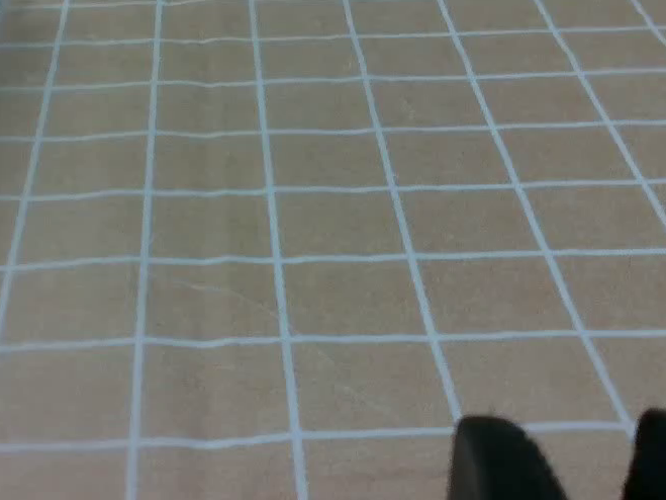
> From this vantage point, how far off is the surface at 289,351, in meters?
0.320 meters.
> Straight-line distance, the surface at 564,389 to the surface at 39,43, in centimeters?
32.0 centimeters.
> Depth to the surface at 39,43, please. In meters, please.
0.474 meters.
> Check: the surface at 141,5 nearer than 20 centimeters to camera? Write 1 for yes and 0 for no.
0
